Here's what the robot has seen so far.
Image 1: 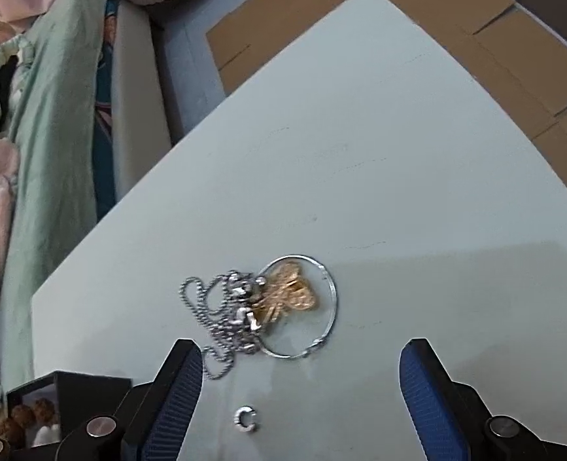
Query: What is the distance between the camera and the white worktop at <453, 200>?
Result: It's about 159 mm away.
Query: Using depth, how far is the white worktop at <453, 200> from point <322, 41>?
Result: Around 139 mm.
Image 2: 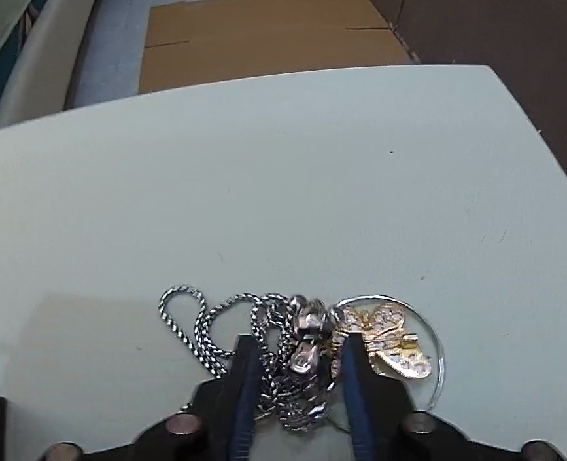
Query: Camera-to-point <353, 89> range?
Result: It's about 199 mm away.
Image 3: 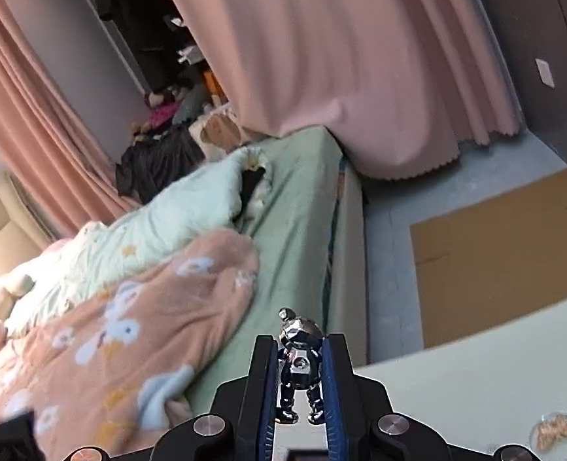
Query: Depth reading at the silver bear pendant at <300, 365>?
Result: It's about 116 mm away.
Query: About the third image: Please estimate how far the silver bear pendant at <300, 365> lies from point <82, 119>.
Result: I'd say 2247 mm.
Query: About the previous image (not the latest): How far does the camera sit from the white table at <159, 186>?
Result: Somewhere near 165 mm.
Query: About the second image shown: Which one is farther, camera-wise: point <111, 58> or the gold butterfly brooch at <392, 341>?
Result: Looks like point <111, 58>.
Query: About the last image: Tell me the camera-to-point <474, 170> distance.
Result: The depth is 1545 mm.
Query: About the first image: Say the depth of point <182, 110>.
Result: Approximately 1141 mm.
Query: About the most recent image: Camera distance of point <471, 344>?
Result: Looks like 390 mm.
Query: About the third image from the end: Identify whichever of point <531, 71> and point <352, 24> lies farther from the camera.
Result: Point <531, 71> is farther.
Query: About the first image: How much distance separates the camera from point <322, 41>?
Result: Roughly 235 mm.
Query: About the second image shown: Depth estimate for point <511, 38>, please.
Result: About 577 mm from the camera.
